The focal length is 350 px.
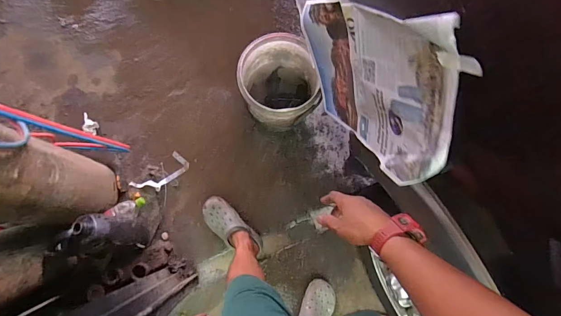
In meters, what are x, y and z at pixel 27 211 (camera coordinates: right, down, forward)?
(-0.699, 0.148, 0.948)

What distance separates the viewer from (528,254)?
59.4 centimetres

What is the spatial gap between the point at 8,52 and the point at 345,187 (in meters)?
1.54

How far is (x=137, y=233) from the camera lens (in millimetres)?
1217

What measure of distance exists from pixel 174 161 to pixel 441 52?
118.0 centimetres

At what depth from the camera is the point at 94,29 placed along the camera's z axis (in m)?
1.52

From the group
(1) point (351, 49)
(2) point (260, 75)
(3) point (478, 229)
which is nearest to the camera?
(3) point (478, 229)

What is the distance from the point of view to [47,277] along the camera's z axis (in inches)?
44.07

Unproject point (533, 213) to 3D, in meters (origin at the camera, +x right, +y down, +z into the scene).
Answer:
(0.416, 0.092, 0.581)

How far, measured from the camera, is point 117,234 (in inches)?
45.55

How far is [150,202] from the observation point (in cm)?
138.0

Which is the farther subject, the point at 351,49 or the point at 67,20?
the point at 67,20

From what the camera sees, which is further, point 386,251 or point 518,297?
point 518,297

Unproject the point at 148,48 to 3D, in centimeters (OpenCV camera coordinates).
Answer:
(-58.2, -48.0, 152.8)

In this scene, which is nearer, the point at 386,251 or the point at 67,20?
the point at 386,251

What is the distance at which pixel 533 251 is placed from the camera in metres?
0.58

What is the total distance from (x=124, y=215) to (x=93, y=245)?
220 mm

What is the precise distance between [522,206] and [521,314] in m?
0.32

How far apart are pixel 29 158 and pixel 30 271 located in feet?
1.34

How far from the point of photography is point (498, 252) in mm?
644

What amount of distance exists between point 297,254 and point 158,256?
536 millimetres

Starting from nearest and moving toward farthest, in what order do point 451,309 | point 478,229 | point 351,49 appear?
point 451,309
point 478,229
point 351,49

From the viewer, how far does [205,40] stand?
5.038ft
